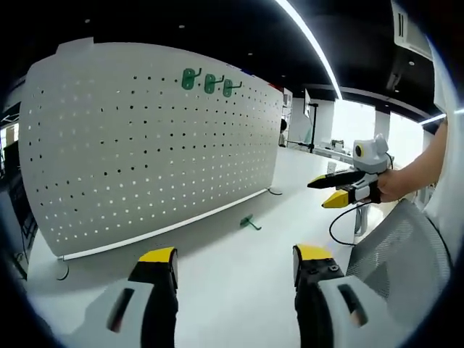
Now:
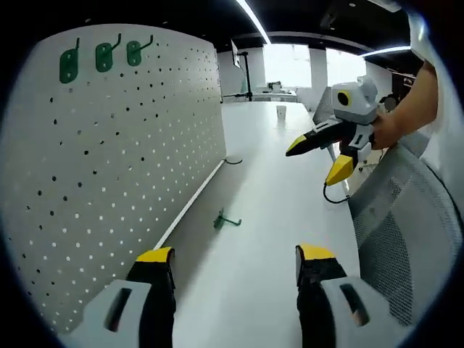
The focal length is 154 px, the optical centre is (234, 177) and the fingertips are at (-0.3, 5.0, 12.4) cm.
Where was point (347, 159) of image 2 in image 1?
[343, 192]
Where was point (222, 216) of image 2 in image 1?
[249, 220]
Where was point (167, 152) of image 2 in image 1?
[224, 162]
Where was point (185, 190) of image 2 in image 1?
[224, 196]
